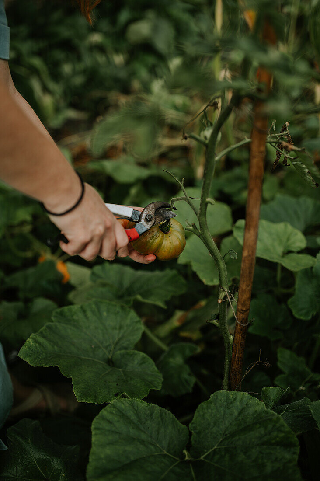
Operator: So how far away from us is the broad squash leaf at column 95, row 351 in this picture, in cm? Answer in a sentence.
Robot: The camera sees the broad squash leaf at column 95, row 351 at a depth of 99.6cm.
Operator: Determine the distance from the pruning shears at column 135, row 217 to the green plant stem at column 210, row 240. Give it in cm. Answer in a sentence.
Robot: A string stretched from the pruning shears at column 135, row 217 to the green plant stem at column 210, row 240 would measure 13.4cm.
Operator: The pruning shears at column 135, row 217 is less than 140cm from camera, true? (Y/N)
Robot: Y
